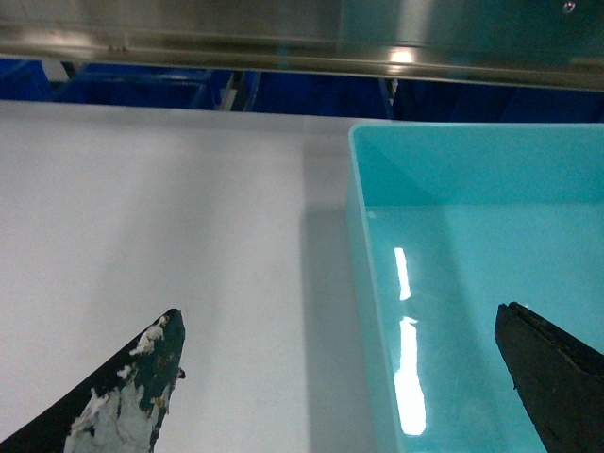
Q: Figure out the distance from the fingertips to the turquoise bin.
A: approximately 31.8 centimeters
